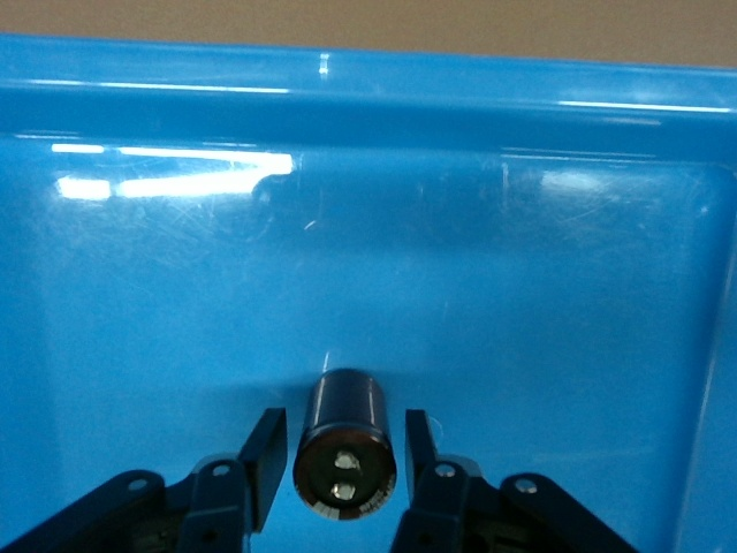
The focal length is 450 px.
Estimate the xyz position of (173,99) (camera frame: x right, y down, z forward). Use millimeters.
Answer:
(-57, -52, 127)

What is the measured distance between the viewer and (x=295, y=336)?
0.543 feet

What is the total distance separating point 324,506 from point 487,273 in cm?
9.5

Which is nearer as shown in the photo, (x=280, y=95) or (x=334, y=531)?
(x=280, y=95)

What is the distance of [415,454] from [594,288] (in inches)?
3.66

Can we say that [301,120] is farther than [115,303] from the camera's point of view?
No

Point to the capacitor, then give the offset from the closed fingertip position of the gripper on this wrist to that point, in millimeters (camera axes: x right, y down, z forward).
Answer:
(346,444), offset (3, -16, -37)

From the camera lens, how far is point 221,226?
0.512 ft

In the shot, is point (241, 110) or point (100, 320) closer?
point (241, 110)

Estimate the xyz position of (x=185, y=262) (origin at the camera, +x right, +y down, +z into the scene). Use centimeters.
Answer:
(-6.6, -0.7, 15.8)

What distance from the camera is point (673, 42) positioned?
0.15m

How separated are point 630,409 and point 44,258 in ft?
0.75

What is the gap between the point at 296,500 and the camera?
18.0 centimetres

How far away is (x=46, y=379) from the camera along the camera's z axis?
16.4 centimetres

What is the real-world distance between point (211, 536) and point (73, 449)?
0.397ft

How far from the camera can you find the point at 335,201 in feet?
0.51

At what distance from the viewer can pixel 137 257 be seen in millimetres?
157

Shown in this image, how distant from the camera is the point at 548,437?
0.586ft
